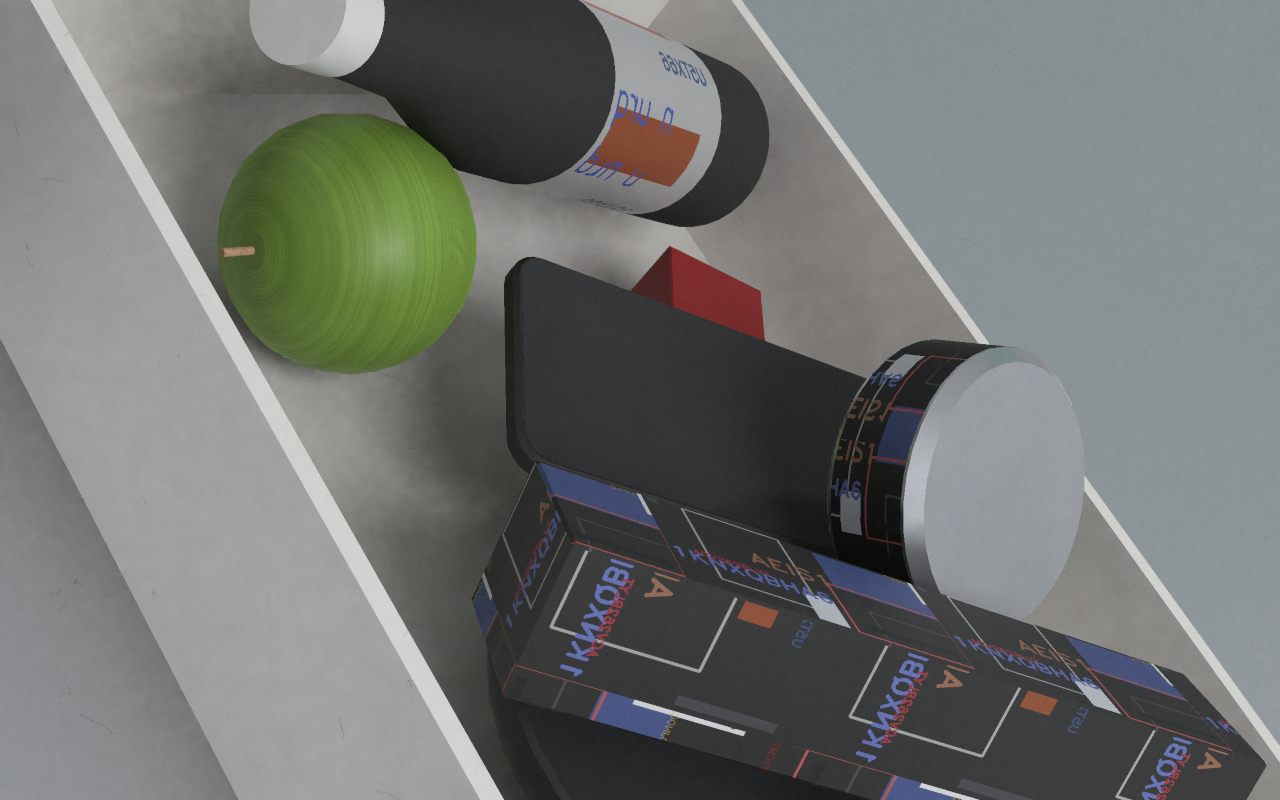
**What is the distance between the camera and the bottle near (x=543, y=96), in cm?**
58.6

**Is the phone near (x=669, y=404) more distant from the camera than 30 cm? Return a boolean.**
True

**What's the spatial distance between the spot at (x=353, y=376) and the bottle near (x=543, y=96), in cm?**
10.3

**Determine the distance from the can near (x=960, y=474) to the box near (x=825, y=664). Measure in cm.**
9.4

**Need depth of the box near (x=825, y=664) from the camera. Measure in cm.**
50.6

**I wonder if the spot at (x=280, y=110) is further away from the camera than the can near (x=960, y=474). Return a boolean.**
True

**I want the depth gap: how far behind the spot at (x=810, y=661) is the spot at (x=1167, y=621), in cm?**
15.4

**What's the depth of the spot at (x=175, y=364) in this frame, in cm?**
50.0

